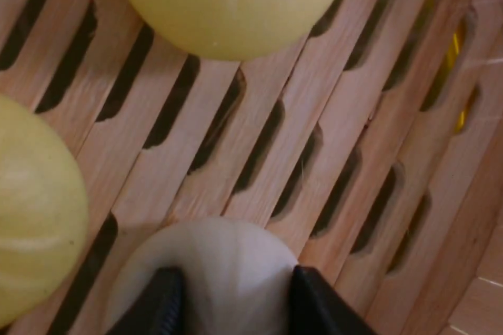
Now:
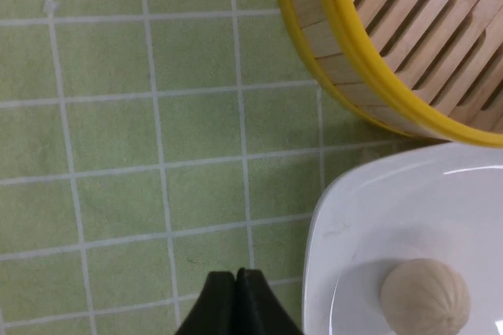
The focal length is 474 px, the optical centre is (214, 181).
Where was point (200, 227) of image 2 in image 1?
out of view
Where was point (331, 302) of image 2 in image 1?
out of view
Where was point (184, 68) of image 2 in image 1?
out of view
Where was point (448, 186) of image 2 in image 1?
out of view
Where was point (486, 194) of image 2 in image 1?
out of view
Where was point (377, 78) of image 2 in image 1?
out of view
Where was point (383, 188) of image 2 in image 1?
out of view
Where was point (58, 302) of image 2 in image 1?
out of view
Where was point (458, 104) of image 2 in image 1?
out of view
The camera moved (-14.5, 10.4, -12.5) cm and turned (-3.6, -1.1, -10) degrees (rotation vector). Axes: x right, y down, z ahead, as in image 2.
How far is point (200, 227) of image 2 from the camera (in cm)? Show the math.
In image 1: out of view, so can't triangulate
Depth by eye ≈ 27.6 cm
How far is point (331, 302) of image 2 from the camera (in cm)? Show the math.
In image 1: out of view, so can't triangulate
Depth by eye ≈ 29.3 cm
